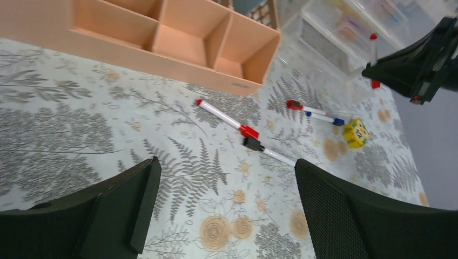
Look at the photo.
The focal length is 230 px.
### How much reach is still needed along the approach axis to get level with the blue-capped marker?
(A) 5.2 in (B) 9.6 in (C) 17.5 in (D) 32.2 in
B

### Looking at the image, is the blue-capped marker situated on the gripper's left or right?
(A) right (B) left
A

